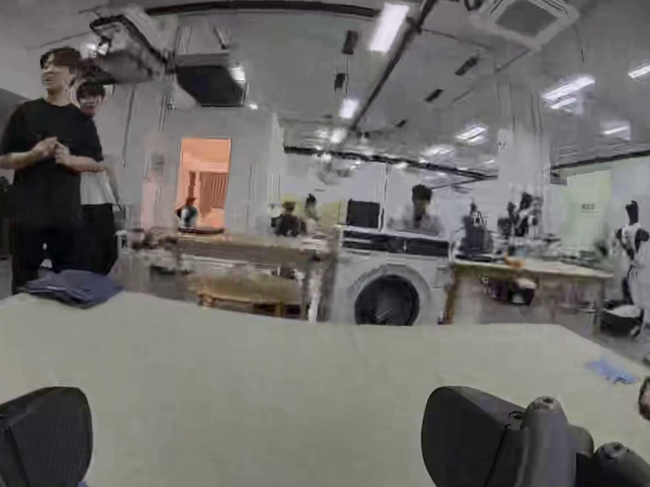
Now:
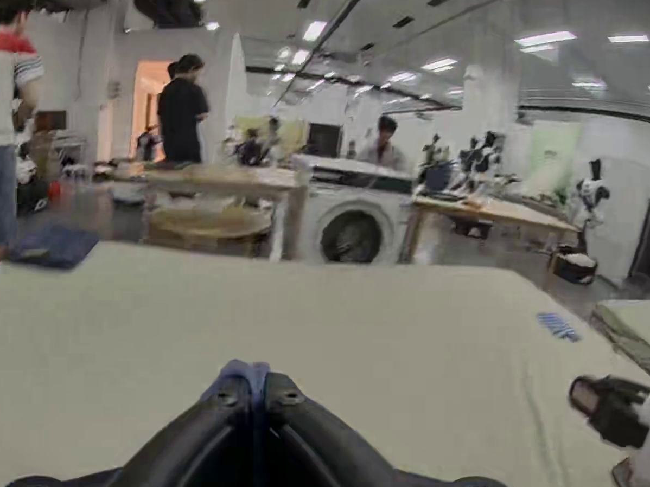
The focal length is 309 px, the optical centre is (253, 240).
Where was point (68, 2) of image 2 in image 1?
[116, 75]
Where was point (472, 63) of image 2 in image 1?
[502, 127]
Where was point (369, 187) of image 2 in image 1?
[404, 251]
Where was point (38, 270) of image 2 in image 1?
[56, 304]
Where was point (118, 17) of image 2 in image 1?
[163, 93]
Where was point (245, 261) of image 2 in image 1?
[268, 318]
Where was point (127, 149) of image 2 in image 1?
[169, 221]
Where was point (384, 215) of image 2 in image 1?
[420, 279]
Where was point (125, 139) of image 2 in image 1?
[167, 211]
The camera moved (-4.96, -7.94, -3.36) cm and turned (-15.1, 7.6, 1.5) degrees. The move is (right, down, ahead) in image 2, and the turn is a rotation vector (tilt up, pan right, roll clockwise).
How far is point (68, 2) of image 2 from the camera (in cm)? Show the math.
Match in image 1: (116, 75)
Lens distortion: too large to triangulate
Estimated depth ≈ 387.3 cm
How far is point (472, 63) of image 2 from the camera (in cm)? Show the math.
Match in image 1: (502, 127)
Lens distortion: too large to triangulate
Estimated depth ≈ 506.8 cm
